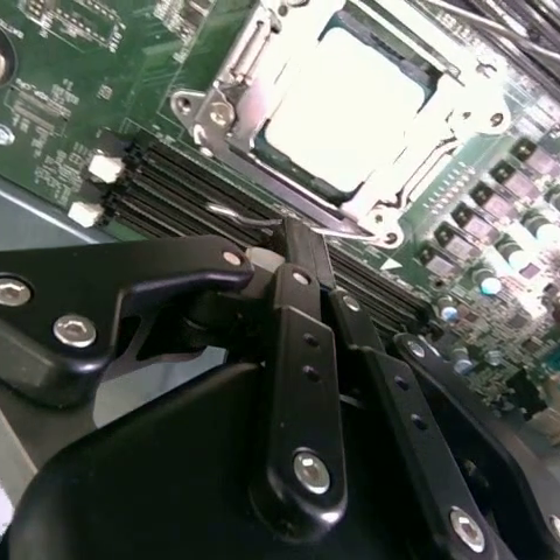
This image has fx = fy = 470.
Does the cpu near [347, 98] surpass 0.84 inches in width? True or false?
True
